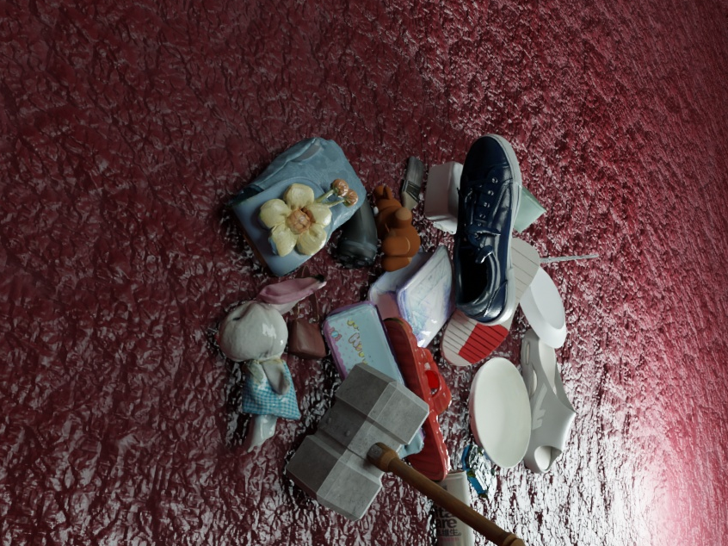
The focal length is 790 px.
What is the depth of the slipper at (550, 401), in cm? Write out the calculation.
Edges: (532, 330), (538, 473)
Actual span parallel to the image plane ≈ 25.9 cm
Span in the image = √((538 - 532)² + (473 - 330)²) = 143 px
Depth = focal length × actual span / span in the image = 790 × 25.9 / 143 = 143.1 cm
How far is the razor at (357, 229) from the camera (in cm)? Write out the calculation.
Edges: (367, 198), (347, 267)
Actual span parallel to the image plane ≈ 9.7 cm
Span in the image = √((367 - 347)² + (267 - 198)²) = 72 px
Depth = focal length × actual span / span in the image = 790 × 9.7 / 72 = 106.4 cm
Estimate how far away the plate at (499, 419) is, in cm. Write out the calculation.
Edges: (494, 357), (506, 468)
Actual span parallel to the image plane ≈ 18.7 cm
Span in the image = √((506 - 494)² + (468 - 357)²) = 112 px
Depth = focal length × actual span / span in the image = 790 × 18.7 / 112 = 131.9 cm
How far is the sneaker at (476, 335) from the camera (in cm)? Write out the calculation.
Edges: (537, 251), (450, 363)
Actual span parallel to the image plane ≈ 23.0 cm
Span in the image = √((537 - 450)² + (363 - 251)²) = 142 px
Depth = focal length × actual span / span in the image = 790 × 23.0 / 142 = 128.0 cm
